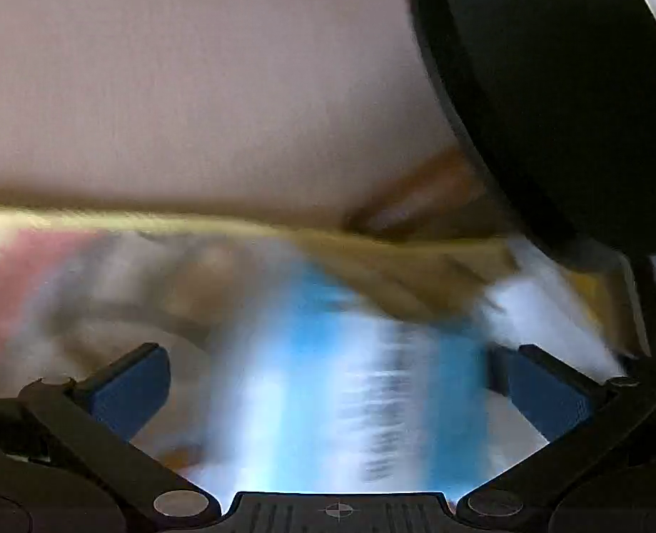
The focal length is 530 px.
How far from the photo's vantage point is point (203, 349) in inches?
6.30

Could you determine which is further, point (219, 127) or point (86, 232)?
point (219, 127)

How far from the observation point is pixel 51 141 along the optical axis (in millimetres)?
143

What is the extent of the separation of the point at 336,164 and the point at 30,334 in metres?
0.133

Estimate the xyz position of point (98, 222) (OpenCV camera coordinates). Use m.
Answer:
(-0.068, -0.012, 0.147)

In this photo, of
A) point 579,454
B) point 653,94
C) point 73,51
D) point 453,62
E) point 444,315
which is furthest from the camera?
point 444,315

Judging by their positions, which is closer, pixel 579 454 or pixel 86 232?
pixel 579 454

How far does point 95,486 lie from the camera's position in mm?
65

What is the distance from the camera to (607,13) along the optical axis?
0.125 m

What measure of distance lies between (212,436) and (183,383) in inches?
0.73

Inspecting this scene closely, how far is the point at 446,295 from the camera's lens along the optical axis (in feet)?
0.753

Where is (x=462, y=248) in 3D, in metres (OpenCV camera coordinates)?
(0.062, -0.008, 0.243)

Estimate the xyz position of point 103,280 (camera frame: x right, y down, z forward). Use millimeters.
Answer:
(-65, 5, 145)

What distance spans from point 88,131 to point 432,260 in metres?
0.147

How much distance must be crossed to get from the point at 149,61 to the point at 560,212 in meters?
0.158

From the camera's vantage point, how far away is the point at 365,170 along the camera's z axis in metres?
0.220

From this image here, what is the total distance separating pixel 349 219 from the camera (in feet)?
0.688

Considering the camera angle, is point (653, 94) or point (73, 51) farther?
point (73, 51)

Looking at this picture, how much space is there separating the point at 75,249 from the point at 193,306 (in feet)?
0.132

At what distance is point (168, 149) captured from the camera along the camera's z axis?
6.64 inches

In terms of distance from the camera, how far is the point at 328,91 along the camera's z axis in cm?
21.8

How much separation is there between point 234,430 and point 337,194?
99 mm

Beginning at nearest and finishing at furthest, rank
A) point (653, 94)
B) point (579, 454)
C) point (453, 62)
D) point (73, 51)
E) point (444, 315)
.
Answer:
point (579, 454), point (653, 94), point (73, 51), point (453, 62), point (444, 315)
